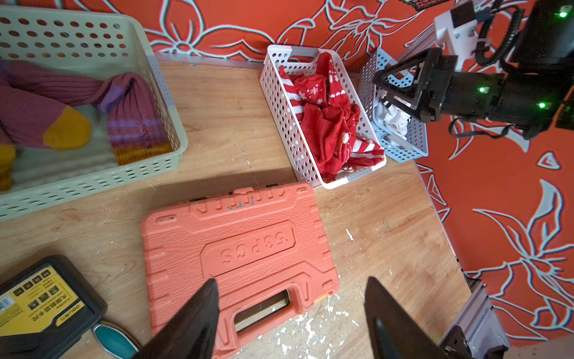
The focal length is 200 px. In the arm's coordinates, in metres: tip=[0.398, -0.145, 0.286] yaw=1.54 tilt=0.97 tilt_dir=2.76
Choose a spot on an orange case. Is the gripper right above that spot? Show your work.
Orange case: at (248, 238)
Going straight down, the gripper lands at: (213, 274)
Error right in the picture ≈ 0.035 m
Error up in the picture ≈ 0.046 m
Picture right, in the arm's axes = (cos(yaw), sin(yaw)) = (cos(1.54), sin(1.54)) = (0.031, 1.000)
Picture up, in the arm's axes = (-sin(yaw), cos(yaw)) = (-1.000, 0.031)
Move = error right · picture right + error up · picture up = 0.035 · (0.031, 1.000) + 0.046 · (-1.000, 0.031) = (-0.045, 0.036) m
Target = tip + move = (0.398, -0.145) + (-0.045, 0.036) = (0.353, -0.109) m
Length of the move = √((-0.045)² + 0.036²) = 0.058 m
Lined up (within 0.02 m)? 0.058 ≥ 0.02, so no
